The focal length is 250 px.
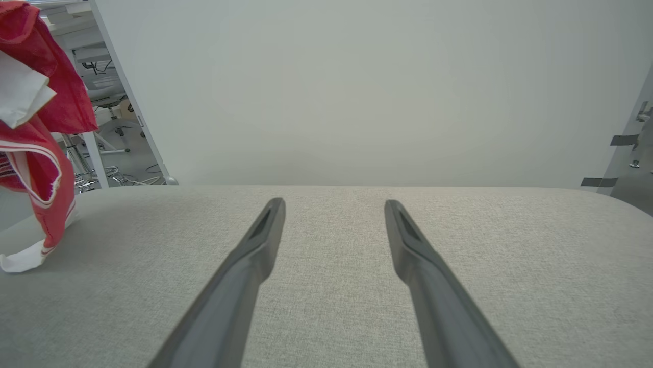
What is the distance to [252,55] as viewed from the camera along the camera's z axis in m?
0.566

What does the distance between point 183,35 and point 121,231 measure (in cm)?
47.9

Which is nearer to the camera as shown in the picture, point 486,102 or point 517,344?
point 517,344

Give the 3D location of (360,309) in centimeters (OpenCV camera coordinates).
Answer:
(3.0, 11.1, 21.8)

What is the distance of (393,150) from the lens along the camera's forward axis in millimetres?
590

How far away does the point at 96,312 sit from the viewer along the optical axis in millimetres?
240

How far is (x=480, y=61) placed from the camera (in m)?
0.460

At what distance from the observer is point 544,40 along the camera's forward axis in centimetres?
41.8

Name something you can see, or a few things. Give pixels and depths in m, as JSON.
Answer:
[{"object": "table", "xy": [102, 286], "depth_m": 0.269}, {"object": "pale wall", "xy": [356, 91], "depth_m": 0.545}]

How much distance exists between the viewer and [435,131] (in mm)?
544

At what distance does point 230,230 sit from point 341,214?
0.152 m

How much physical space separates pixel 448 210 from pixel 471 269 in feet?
0.350

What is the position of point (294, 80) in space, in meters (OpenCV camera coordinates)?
(-0.074, -0.235, 0.570)

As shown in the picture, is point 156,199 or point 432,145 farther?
point 432,145

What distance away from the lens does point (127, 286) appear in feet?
0.865

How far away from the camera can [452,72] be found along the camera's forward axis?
0.482m

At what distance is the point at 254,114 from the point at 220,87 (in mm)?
108

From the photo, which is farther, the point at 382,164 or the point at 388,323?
the point at 382,164
